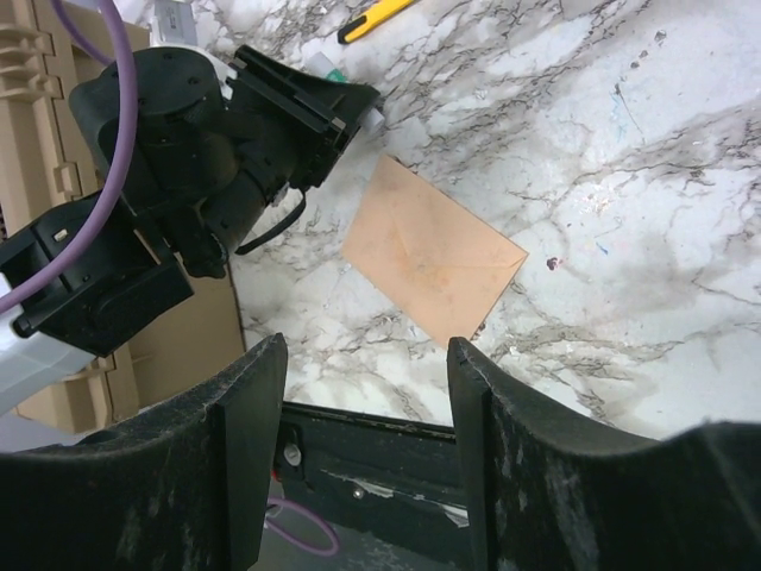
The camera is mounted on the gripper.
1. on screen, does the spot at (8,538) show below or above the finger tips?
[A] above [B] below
B
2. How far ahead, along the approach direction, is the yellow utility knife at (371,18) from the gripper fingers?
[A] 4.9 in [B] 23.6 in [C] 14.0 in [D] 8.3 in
C
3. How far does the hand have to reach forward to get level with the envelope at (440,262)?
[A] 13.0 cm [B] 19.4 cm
B
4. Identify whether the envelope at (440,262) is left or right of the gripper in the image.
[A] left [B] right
B
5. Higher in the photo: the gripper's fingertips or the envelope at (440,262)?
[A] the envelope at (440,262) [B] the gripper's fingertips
A
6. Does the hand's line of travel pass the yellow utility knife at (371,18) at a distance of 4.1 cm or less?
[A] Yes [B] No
A
